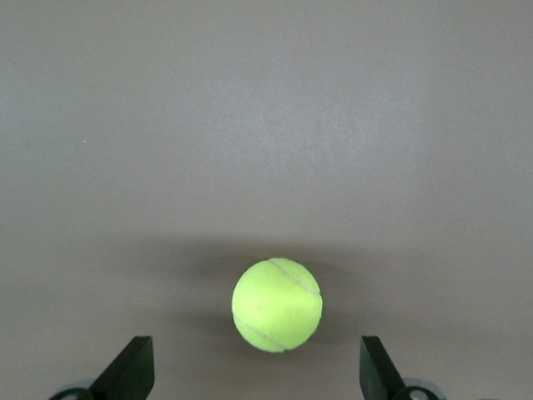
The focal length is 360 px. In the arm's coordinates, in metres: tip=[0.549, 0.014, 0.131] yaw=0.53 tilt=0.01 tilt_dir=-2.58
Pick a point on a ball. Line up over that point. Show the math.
Ball: pixel (277, 305)
Spot straight below the gripper: (266, 285)
Gap right in the picture: about 0.008 m
Gap up in the picture: about -0.014 m
Picture right, in the arm's axes = (cos(yaw), sin(yaw)) = (cos(0.53), sin(0.53)) = (0.863, 0.506)
Picture up, in the arm's axes = (-sin(yaw), cos(yaw)) = (-0.506, 0.863)
Move = gap right * picture right + gap up * picture up = 0.008 * (0.863, 0.506) + (-0.014) * (-0.506, 0.863) = (0.014, -0.008) m
Target = tip + move = (0.549, 0.014) + (0.014, -0.008) = (0.563, 0.006) m
Distance to move = sqrt(0.014^2 + (-0.008)^2) = 0.016 m
Already lined up (within 0.02 m)? 0.016 < 0.02, so yes
